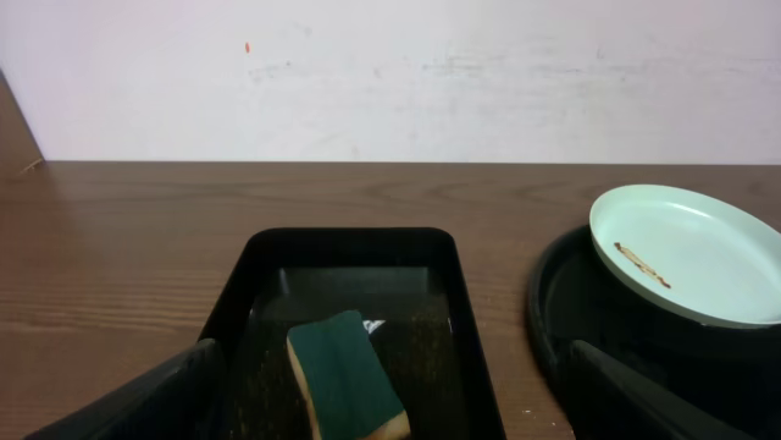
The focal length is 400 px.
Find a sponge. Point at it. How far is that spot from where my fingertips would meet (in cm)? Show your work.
Where the fingertips would meet: at (389, 361), depth ≈ 9.5 cm
Sponge: at (354, 403), depth ≈ 23.3 cm
Ahead = object depth − fingertip depth = 23.3 − 9.5 = 13.8 cm
Right of the fingertips ≈ -2.2 cm
Down from the fingertips ≈ 7.4 cm
Total distance = √(ahead² + right² + down²) = √(13.8² + (-2.2)² + 7.4²) = 15.8 cm
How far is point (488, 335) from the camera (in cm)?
32.0
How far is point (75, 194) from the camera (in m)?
0.52
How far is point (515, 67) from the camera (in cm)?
54.2
